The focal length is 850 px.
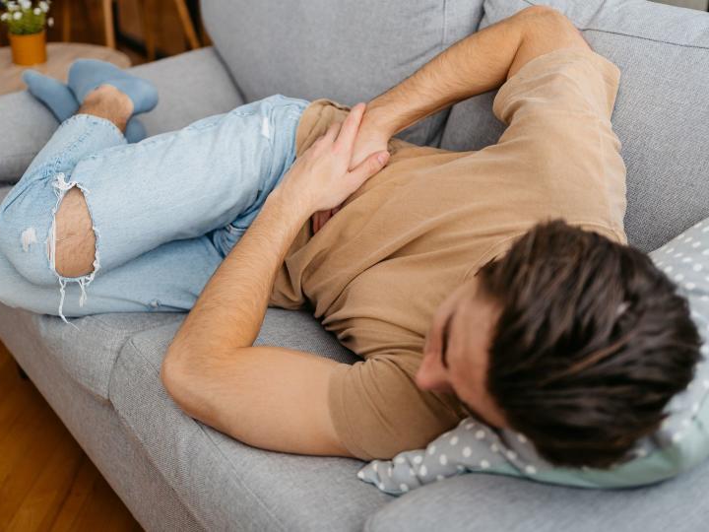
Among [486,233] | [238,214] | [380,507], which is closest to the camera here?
[380,507]

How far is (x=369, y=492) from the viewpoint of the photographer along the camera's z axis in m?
1.01

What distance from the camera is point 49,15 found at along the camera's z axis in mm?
3921

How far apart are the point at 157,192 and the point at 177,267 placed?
158mm

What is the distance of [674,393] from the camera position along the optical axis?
82cm

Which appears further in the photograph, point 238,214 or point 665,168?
point 238,214

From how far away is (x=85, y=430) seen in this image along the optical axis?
1488mm

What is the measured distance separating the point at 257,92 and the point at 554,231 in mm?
1122

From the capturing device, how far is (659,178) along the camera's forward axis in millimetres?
1227

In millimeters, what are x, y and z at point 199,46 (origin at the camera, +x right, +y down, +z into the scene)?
(-610, -862, 3316)

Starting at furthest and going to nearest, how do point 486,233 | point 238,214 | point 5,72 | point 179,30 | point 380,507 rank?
point 179,30
point 5,72
point 238,214
point 486,233
point 380,507

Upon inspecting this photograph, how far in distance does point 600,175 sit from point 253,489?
0.60 meters

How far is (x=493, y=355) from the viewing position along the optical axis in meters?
0.83

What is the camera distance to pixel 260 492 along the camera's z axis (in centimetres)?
102

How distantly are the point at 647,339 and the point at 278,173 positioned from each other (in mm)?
797

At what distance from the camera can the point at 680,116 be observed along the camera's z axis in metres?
1.22

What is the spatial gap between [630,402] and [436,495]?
228 millimetres

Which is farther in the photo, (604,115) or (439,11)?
(439,11)

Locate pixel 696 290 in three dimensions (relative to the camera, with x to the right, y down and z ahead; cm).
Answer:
(38, 3, 96)

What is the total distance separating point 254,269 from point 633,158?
1.90 feet

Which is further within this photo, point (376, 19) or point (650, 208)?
point (376, 19)

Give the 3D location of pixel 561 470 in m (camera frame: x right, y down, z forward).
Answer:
(0.21, 0.21, 0.87)

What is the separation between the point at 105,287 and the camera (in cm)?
138
